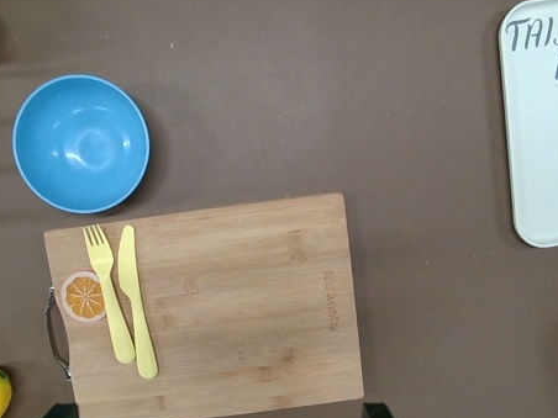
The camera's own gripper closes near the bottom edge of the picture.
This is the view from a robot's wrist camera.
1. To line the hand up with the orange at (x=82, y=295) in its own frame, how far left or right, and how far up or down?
0.177m to the left / 0.038m down
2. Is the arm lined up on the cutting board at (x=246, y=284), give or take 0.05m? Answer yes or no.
yes
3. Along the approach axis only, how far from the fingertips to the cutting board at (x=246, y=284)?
~0.363m
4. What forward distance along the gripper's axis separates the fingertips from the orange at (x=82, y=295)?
~0.359m
